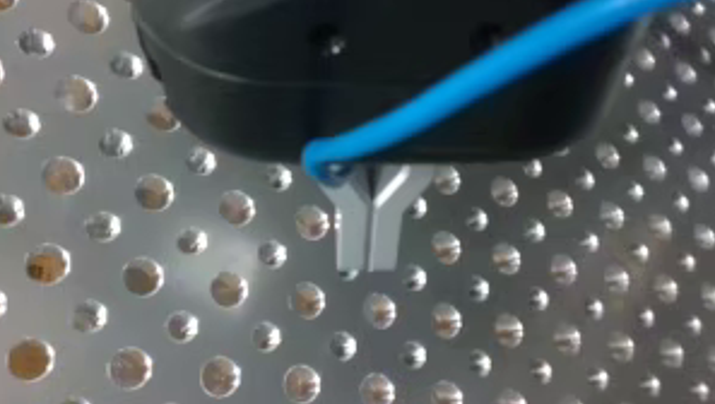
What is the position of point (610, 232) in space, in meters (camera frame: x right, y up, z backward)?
(0.077, -0.009, -0.230)

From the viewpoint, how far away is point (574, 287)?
21.8cm

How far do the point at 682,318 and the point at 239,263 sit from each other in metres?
0.144

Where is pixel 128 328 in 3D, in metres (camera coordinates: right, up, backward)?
(-0.050, -0.028, -0.157)

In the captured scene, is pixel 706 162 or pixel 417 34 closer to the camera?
pixel 417 34

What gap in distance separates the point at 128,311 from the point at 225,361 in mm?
24

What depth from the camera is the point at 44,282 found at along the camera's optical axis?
0.151m

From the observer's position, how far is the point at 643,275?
9.12 inches

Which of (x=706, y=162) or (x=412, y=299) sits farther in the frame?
(x=706, y=162)

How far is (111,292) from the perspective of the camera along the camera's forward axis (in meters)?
0.157

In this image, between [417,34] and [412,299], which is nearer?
[417,34]

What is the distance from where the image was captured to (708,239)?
0.820ft

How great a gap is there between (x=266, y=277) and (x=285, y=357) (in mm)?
19

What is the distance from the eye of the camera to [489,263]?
0.677 ft

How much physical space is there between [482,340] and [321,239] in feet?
0.173

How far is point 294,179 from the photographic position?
0.608 feet

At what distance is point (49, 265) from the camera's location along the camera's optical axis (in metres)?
0.153

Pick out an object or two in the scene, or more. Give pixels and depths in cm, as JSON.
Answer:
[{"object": "perforated table", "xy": [37, 268], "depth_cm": 15.1}]
